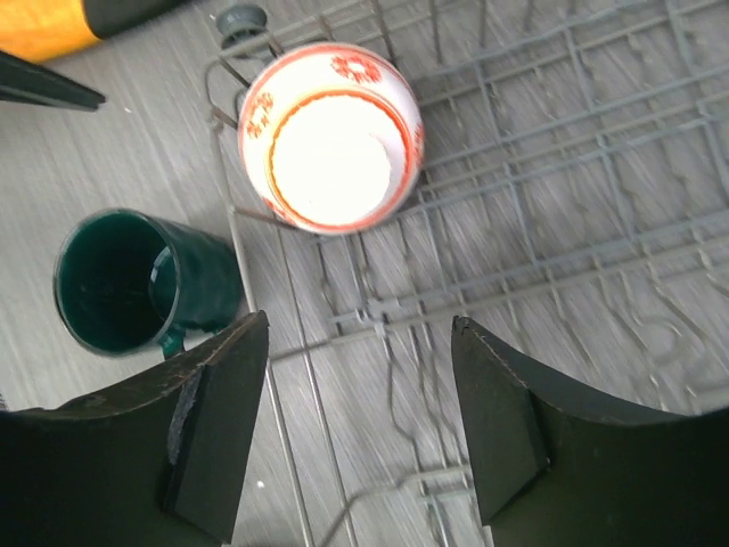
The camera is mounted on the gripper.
Comparing the small red-orange patterned bowl seen at (330, 130) with the dish rack seen at (563, 221), which one lies closer to the fingertips of the gripper?
the small red-orange patterned bowl
Reply with right or left: which side of the small red-orange patterned bowl seen at (330, 130) is the mug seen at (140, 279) on in the image?
left
which way does the small red-orange patterned bowl seen at (330, 130) move in the image to get to the mug, up or down?
down
Would a robot that picked up the mug and carried it to the small red-orange patterned bowl seen at (330, 130) need to move it farther from the camera or closer to the camera?
closer
